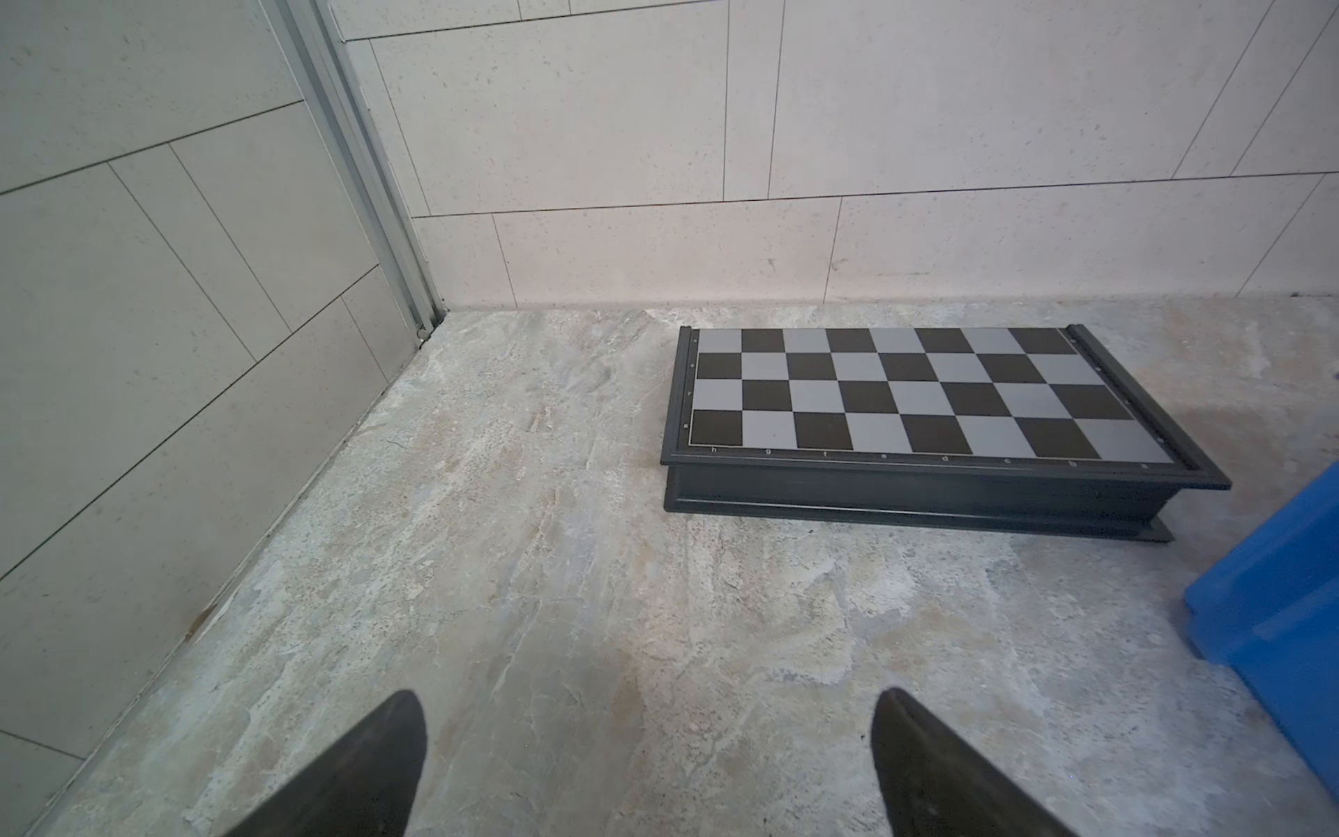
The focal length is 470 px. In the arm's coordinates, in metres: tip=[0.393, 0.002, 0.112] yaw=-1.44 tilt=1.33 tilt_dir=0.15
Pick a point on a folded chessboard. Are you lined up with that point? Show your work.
Folded chessboard: at (904, 392)
Going straight down, the gripper lands at: (681, 827)
Gap right in the picture ≈ 0.133 m
Gap up in the picture ≈ 0.169 m
Picture right, in the arm's axes = (cos(yaw), sin(yaw)) = (cos(-1.44), sin(-1.44)) = (0.130, -0.991)
Picture up, in the arm's axes = (-sin(yaw), cos(yaw)) = (0.991, 0.130)
Move = gap right × picture right + gap up × picture up = 0.133 × (0.130, -0.991) + 0.169 × (0.991, 0.130) = (0.185, -0.110) m
Goal = tip + move = (0.393, 0.002) + (0.185, -0.110) = (0.578, -0.108) m
Length of the move = √(0.185² + (-0.110)²) = 0.215 m
Lined up (within 0.02 m)? 0.215 ≥ 0.02, so no
